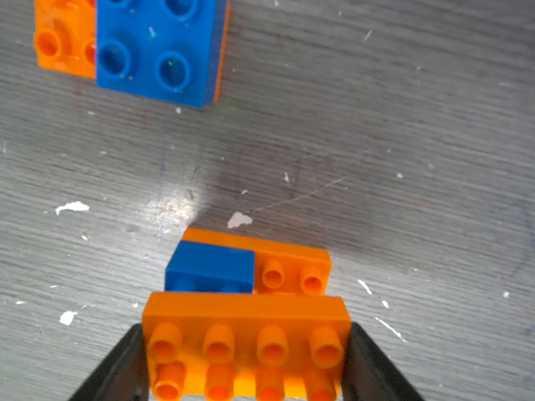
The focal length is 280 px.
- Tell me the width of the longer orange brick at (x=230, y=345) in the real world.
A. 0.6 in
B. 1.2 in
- B
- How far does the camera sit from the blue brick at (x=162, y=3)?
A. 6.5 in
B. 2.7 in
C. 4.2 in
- B
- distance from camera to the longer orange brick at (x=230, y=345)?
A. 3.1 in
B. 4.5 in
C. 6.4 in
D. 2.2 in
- A
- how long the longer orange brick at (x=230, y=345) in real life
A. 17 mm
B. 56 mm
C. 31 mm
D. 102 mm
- B
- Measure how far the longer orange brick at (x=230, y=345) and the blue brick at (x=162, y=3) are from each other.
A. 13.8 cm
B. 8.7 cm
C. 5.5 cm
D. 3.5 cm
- B
